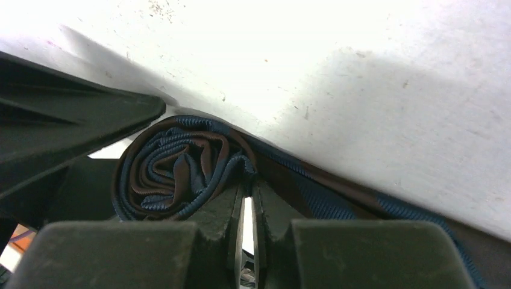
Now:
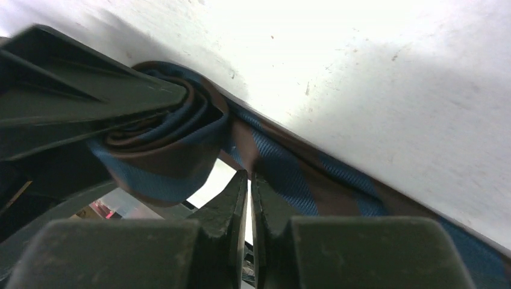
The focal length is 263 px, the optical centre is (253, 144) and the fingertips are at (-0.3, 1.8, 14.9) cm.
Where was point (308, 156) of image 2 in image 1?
[317, 177]
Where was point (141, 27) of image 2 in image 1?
[119, 49]
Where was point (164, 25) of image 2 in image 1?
[144, 46]
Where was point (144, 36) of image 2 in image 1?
[123, 58]
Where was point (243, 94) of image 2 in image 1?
[236, 117]
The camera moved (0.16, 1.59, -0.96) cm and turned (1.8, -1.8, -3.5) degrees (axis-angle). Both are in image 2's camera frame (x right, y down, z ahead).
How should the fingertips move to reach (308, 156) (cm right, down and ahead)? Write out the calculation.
Same point in image 1: (317, 177)
Lens distortion: small
Without the rotation = (317, 177) rotated by (-1.8, 1.8, 3.5) degrees = (324, 190)
Parallax in y = 190 - 156 = 34 px
Pixels from centre = 190 - 144 = 46 px
Depth = (focal length · move down - pixels from centre · move ahead) / parallax = (263 · 1.59 - 46 · (-0.96)) / 34 = (418.17 - (-44.16)) / 34 = 462.33 / 34 = 13.6 cm
Right of the camera = (x - centre x) · depth / focal length = (308 - 253) · 13.6 / 263 = 2.8 cm
Down from the camera = (y - centre y) · depth / focal length = (156 - 144) · 13.6 / 263 = 0.6 cm
From the fingertips = (right, down, depth) - fingertips = (2.8, 0.6, 13.6) - (-0.3, 1.8, 14.9) = (3.1, -1.2, -1.3) cm
If I closed now, would that point be between the fingertips? no
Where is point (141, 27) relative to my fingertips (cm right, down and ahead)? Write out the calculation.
Same point in image 1: (119, 49)
Lens distortion: small
Without the rotation = (119, 49) rotated by (-1.8, 1.8, 3.5) degrees = (136, 52)
Parallax in y = 52 - 27 = 25 px
Pixels from centre = 52 - 144 = -92 px
Depth = (focal length · move down - pixels from centre · move ahead) / parallax = (263 · 1.59 - (-92) · (-0.96)) / 25 = (418.17 - 88.32) / 25 = 329.85 / 25 = 13.2 cm
Right of the camera = (x - centre x) · depth / focal length = (141 - 253) · 13.2 / 263 = -5.6 cm
Down from the camera = (y - centre y) · depth / focal length = (27 - 144) · 13.2 / 263 = -5.9 cm
From the fingertips = (right, down, depth) - fingertips = (-5.6, -5.9, 13.2) - (-0.3, 1.8, 14.9) = (-5.3, -7.7, -1.7) cm
If I closed now, would that point be between the fingertips? no
